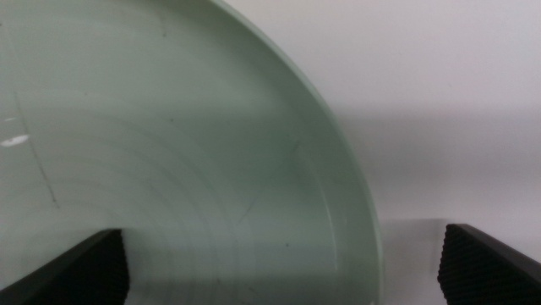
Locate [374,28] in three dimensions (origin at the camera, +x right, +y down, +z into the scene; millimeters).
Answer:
(31, -37, 115)

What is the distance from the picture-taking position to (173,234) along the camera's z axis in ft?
0.39

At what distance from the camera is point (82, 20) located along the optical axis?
0.10 metres

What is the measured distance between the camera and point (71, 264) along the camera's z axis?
89 millimetres

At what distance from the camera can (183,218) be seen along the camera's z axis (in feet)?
0.39

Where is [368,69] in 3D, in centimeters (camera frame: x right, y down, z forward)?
(3.0, -2.5, 11.7)

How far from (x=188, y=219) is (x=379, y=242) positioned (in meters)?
0.06

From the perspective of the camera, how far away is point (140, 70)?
4.30 inches

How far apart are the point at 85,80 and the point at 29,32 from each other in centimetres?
1.9

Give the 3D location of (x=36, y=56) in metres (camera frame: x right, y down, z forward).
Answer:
(-0.065, -0.027, 0.107)

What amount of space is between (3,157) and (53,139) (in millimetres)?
16

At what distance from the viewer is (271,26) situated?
113 millimetres

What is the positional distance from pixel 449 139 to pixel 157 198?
0.09 metres

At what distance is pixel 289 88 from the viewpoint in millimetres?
113

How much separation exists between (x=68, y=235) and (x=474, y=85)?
133 mm

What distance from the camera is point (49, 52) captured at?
10.7 centimetres

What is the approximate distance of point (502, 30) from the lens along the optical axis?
0.12 meters
